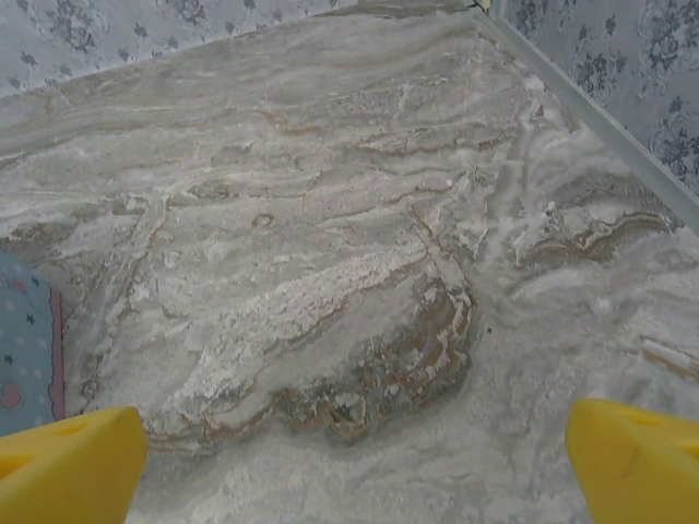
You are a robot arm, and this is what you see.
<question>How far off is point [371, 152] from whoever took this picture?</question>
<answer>302 mm.</answer>
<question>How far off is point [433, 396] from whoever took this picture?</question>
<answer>198 mm.</answer>
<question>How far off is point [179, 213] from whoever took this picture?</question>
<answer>294 mm.</answer>
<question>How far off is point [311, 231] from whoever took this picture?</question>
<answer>270 mm.</answer>
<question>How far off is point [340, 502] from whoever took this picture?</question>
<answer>178 mm.</answer>
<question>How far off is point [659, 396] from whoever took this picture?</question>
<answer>183 mm.</answer>
